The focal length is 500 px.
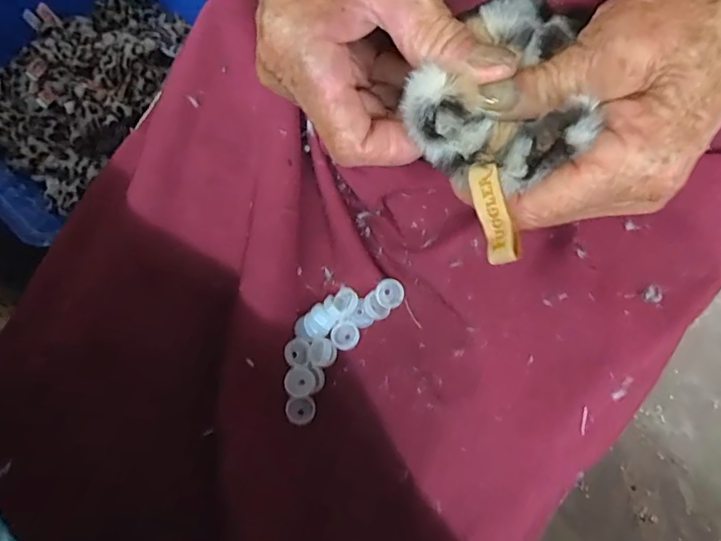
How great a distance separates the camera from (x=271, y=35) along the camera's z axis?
0.168 m

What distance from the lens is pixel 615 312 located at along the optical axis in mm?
230

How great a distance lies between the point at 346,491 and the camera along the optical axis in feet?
0.918

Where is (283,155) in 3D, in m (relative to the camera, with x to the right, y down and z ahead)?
(-0.042, -0.063, 0.280)

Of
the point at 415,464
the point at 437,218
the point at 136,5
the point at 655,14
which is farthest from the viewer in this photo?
the point at 136,5

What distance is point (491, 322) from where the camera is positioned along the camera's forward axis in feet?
0.786

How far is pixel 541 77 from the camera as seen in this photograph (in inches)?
6.94

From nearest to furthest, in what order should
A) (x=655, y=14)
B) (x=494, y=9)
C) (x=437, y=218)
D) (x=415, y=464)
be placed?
1. (x=655, y=14)
2. (x=494, y=9)
3. (x=415, y=464)
4. (x=437, y=218)

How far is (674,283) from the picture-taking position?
233mm

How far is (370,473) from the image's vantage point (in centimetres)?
28.6

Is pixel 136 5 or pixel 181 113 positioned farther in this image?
pixel 136 5

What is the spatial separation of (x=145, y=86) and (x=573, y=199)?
2.967 ft

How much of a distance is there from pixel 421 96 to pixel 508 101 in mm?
35

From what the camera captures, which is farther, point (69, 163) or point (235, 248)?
point (69, 163)

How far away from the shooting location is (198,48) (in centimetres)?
29.6

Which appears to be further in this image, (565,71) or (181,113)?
(181,113)

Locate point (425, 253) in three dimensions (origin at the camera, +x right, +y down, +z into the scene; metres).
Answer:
(0.035, -0.009, 0.268)

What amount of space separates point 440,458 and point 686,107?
171 mm

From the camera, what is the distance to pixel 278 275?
10.98 inches

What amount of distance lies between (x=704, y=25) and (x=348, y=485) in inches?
10.29

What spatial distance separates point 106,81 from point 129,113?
0.073 m

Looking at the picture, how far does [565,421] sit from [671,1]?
0.167m

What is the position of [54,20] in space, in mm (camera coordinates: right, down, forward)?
(-577, -471, 971)
